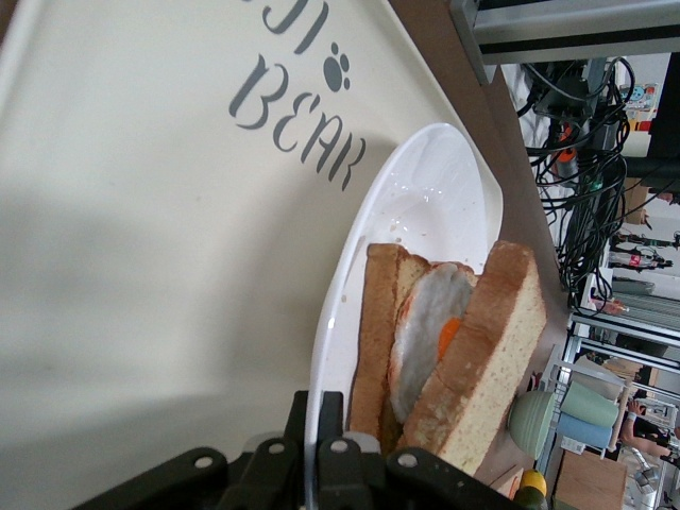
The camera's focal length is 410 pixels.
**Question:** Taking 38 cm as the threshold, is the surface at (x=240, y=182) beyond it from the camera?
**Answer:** No.

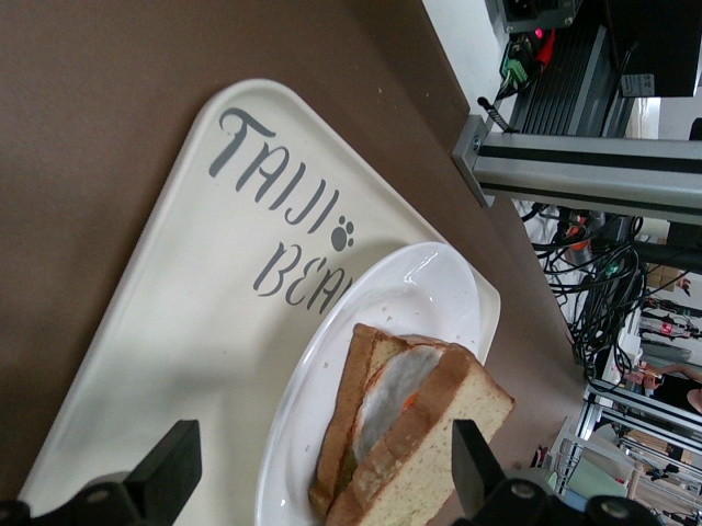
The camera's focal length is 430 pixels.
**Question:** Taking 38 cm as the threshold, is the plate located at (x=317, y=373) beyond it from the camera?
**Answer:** No.

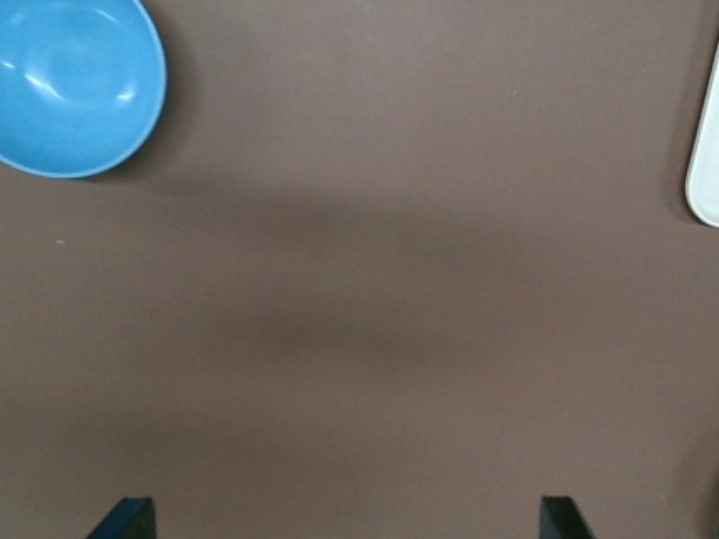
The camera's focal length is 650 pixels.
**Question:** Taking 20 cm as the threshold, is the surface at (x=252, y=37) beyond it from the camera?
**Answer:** Yes.

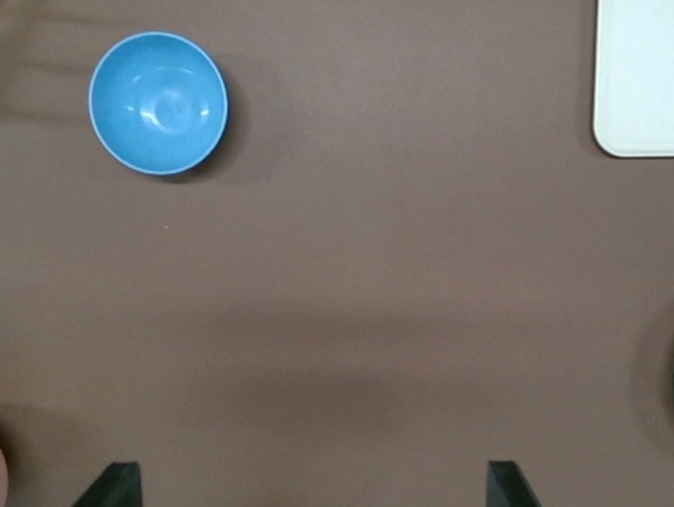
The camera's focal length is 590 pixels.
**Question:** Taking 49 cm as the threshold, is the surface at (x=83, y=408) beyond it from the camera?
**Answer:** Yes.

